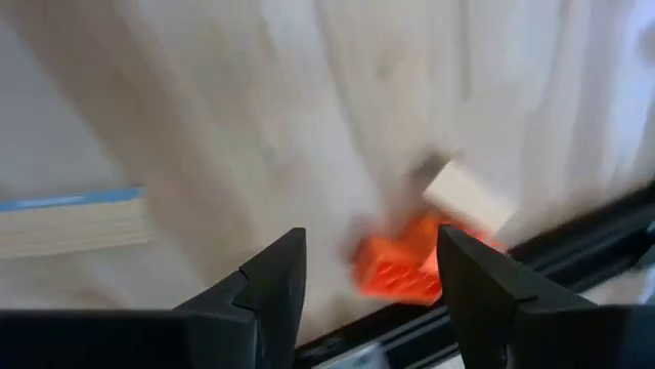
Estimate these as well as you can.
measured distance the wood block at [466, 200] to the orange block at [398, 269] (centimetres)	6.1
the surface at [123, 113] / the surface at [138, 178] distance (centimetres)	3.1
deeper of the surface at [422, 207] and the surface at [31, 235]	surface at [422, 207]
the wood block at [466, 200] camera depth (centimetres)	21.0
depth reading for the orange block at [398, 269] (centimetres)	20.4
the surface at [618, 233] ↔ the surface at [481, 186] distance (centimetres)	15.0
